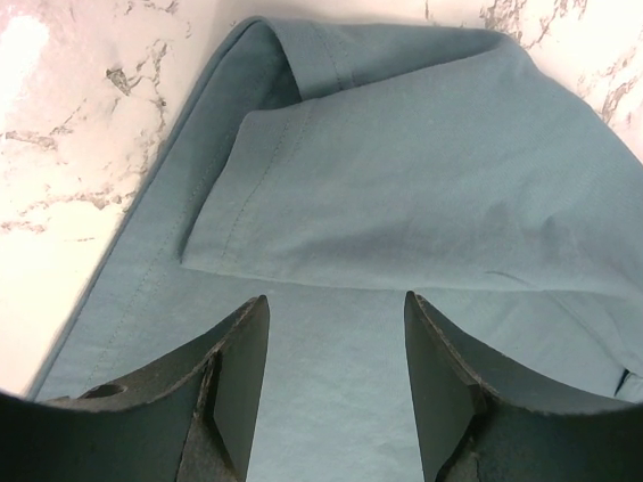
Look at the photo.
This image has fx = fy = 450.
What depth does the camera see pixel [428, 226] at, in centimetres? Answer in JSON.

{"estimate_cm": 24.0}

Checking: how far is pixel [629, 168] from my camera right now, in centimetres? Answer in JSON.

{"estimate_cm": 28.4}

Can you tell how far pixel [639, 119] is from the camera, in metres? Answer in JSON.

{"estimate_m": 0.275}

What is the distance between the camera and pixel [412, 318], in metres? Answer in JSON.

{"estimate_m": 0.132}

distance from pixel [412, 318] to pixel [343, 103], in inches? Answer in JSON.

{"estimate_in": 3.7}

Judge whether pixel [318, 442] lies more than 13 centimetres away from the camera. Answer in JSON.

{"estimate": true}

